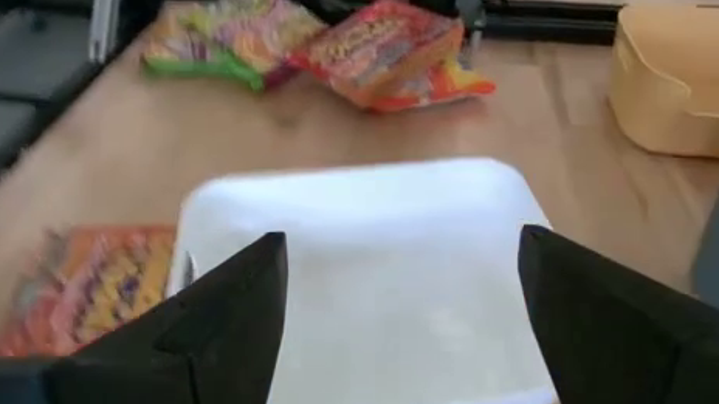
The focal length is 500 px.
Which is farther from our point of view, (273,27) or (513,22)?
(513,22)

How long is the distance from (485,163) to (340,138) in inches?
7.04

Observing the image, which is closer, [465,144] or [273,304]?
[273,304]

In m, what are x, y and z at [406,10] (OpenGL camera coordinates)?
(0.046, 0.190, -0.489)

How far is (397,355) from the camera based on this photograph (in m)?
0.301

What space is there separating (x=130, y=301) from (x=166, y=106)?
25.0cm

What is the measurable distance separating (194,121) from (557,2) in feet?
1.518

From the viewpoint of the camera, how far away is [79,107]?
0.480 m

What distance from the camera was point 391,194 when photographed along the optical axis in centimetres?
30.8

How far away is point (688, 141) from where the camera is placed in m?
0.418

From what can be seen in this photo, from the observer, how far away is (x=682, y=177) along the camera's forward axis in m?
0.417

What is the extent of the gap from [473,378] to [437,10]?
1.418 feet

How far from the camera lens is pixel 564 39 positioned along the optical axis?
22.73 inches

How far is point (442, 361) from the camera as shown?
0.298 meters

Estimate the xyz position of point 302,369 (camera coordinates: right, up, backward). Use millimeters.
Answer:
(-33, -96, -294)

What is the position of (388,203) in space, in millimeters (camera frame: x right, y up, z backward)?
(18, -1, -315)

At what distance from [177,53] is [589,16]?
0.480m

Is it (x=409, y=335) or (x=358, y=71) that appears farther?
(x=358, y=71)

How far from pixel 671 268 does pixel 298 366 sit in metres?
0.261

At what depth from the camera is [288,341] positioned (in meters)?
0.306

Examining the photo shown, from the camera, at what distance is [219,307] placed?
0.071m

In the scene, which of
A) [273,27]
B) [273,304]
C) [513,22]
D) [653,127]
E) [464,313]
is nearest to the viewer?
[273,304]

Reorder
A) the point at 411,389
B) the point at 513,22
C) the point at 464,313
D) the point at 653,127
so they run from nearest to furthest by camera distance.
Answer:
the point at 411,389 < the point at 464,313 < the point at 653,127 < the point at 513,22
